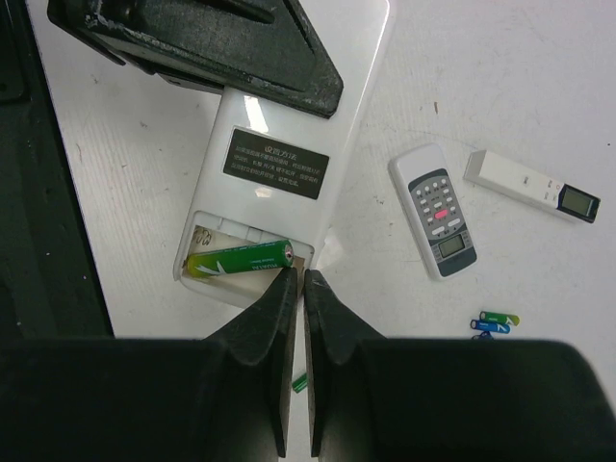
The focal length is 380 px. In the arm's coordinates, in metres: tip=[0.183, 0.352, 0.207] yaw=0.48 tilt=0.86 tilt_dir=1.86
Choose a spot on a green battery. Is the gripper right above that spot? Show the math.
Green battery: at (268, 255)
Spot straight below the gripper: (298, 277)
Error right in the image ≈ -0.014 m
Error up in the image ≈ 0.011 m
Image right, in the arm's axes = (cos(yaw), sin(yaw)) = (cos(0.48), sin(0.48)) = (0.887, 0.462)
Image up, in the arm's axes = (-sin(yaw), cos(yaw)) = (-0.462, 0.887)
Move = error right × image right + error up × image up = -0.014 × (0.887, 0.462) + 0.011 × (-0.462, 0.887) = (-0.018, 0.003) m
Goal = tip + move = (0.183, 0.352) + (-0.018, 0.003) = (0.165, 0.355) m
Distance to move = √((-0.018)² + 0.003²) = 0.018 m
Lined up (within 0.02 m)? 0.018 < 0.02, so yes
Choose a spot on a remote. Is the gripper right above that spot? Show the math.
Remote: at (420, 175)
Spot straight below the gripper: (298, 277)
Error right in the image ≈ 0.156 m
Error up in the image ≈ 0.065 m
Image right, in the arm's axes = (cos(yaw), sin(yaw)) = (cos(0.48), sin(0.48)) = (0.887, 0.462)
Image up, in the arm's axes = (-sin(yaw), cos(yaw)) = (-0.462, 0.887)
Move = error right × image right + error up × image up = 0.156 × (0.887, 0.462) + 0.065 × (-0.462, 0.887) = (0.108, 0.130) m
Goal = tip + move = (0.183, 0.352) + (0.108, 0.130) = (0.291, 0.482) m
Distance to move = √(0.108² + 0.130²) = 0.169 m
Lined up (within 0.02 m)? 0.169 ≥ 0.02, so no
